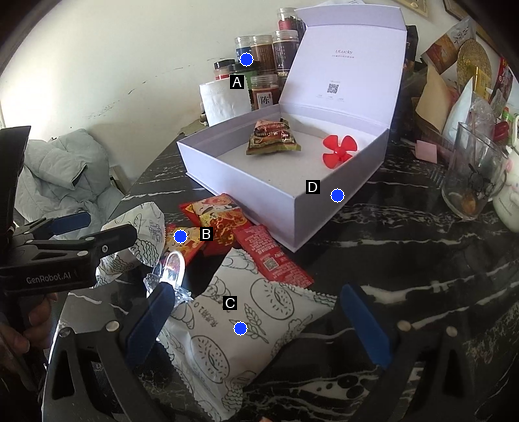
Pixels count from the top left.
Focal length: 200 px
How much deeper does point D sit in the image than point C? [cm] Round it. 9 cm more distance.
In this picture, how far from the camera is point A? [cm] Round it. Maybe 39 cm.
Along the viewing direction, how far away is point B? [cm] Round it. I'd estimate 17 cm.
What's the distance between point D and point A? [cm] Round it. Approximately 46 cm.
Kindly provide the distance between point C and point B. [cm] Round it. Estimated: 11 cm.
